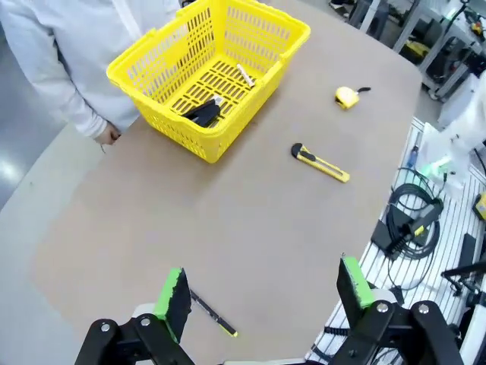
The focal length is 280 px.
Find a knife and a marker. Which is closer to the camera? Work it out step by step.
Knife: at (320, 161), depth ≈ 59.4 cm
Marker: at (244, 74), depth ≈ 65.4 cm
Compare the depths: 59.4 < 65.4
Closer: knife
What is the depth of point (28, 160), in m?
1.530
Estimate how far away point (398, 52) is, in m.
1.776
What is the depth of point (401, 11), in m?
2.175
